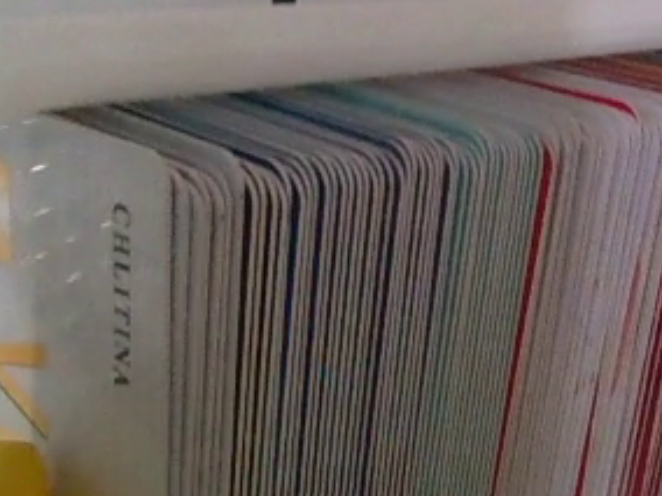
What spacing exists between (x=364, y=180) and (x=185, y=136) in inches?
0.71

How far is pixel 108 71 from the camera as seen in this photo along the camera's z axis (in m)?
0.102

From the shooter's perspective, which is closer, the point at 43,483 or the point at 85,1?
the point at 43,483

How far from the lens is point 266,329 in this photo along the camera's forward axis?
85 mm

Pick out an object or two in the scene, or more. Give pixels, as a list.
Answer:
- white slotted tray (348, 38)

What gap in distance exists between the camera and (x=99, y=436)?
3.68 inches

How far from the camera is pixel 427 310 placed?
0.095 metres

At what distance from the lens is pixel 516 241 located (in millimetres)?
99

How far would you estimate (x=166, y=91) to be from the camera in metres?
0.106

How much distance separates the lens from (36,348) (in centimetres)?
10.1

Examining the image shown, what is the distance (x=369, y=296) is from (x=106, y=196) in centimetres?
2.6

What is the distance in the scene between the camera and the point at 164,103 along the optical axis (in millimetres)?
104

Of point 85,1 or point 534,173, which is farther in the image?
point 85,1

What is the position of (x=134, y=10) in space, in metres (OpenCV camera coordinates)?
(-0.027, -0.032, 0.124)

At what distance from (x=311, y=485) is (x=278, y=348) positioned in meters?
0.017

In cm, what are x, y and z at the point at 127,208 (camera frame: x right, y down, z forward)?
(-1.8, -0.4, 8.3)

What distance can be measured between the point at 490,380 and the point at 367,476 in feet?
0.058
